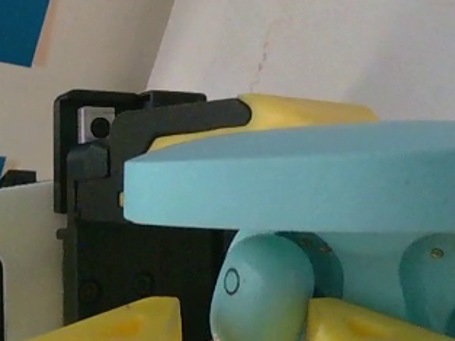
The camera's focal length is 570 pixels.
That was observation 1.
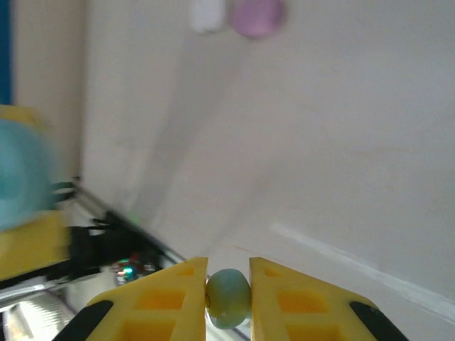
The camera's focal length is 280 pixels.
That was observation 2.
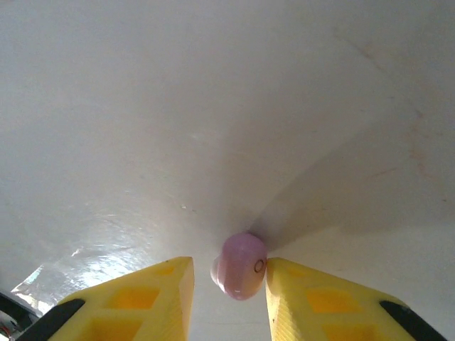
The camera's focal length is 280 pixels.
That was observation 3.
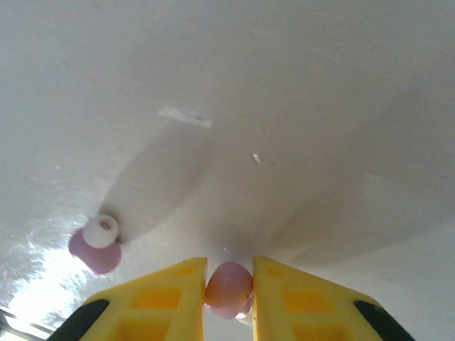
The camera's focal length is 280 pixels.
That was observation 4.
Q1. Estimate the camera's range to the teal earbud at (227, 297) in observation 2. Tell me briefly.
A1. 8.0 centimetres from the camera.

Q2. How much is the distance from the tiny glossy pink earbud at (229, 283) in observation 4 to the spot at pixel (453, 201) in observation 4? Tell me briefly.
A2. Roughly 6.2 centimetres.

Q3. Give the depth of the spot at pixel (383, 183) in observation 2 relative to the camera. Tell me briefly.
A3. Its depth is about 24.8 centimetres.

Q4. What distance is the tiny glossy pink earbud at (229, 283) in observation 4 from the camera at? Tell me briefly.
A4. That's 8.2 centimetres.

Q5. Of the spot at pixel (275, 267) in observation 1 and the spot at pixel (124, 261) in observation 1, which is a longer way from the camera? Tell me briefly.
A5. My answer is the spot at pixel (124, 261) in observation 1.

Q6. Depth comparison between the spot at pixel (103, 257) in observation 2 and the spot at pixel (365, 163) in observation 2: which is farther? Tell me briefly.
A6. I think the spot at pixel (103, 257) in observation 2.

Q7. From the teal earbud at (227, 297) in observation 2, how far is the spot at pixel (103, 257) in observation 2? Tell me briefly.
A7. Straight line: 48.1 centimetres.

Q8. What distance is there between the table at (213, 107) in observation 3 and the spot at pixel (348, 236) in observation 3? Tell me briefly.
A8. Just about 5.3 centimetres.

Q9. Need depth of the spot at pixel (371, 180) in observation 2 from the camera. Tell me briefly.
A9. 25.5 centimetres from the camera.

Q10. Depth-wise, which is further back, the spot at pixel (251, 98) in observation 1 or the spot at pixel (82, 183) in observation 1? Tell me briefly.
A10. The spot at pixel (82, 183) in observation 1.

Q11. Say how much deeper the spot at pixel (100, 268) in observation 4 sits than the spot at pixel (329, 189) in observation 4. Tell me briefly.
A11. It's 3.5 centimetres farther away.

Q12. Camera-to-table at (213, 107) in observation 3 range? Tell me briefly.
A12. I'd say 7.6 centimetres.

